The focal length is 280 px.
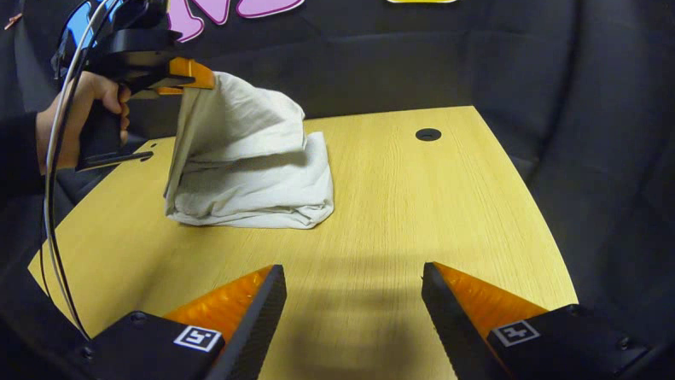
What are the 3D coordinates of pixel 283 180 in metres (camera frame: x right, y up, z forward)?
(-0.090, 0.016, 0.448)

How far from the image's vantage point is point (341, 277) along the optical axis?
12.56 inches

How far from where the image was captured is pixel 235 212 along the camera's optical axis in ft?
1.420

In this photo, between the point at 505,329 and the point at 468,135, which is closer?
the point at 505,329

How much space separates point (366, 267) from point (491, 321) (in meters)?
0.245

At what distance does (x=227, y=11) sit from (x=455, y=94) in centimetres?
56.6

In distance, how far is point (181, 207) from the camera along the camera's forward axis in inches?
16.65

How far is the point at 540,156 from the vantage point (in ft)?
1.866

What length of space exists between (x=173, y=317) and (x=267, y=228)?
324 millimetres

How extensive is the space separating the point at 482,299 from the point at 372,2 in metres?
0.550

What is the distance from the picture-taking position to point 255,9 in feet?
1.393

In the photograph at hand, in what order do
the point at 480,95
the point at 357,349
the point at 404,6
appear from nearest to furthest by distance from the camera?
the point at 357,349, the point at 404,6, the point at 480,95

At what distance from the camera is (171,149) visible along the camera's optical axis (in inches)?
28.92

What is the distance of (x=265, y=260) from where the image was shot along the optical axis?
1.187 ft

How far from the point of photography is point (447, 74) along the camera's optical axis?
52.1cm

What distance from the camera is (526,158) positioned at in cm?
61.0

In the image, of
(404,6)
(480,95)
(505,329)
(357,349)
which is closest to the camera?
(505,329)

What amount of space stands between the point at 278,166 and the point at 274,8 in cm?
36.6

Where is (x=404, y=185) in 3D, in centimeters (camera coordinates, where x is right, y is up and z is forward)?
(10.7, 0.6, 42.4)

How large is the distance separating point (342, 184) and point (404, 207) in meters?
0.121

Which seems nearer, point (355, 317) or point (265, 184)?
point (355, 317)

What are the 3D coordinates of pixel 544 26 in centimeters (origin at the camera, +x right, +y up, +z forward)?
(44.9, 38.0, 35.4)

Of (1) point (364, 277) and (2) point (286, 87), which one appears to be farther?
(2) point (286, 87)
